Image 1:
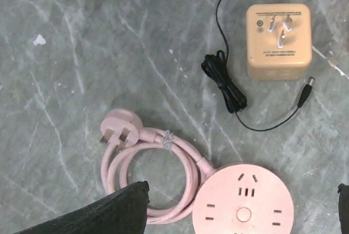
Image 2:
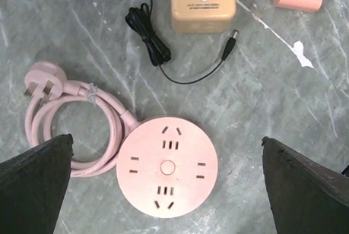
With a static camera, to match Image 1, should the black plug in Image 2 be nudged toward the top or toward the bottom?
Toward the bottom.
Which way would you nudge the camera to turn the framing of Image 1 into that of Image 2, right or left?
Right.
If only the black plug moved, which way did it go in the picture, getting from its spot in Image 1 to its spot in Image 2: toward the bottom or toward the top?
Toward the top.
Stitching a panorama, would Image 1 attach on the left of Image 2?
Yes.
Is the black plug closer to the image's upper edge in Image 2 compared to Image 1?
Yes.
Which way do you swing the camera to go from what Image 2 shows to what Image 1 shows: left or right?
Left.
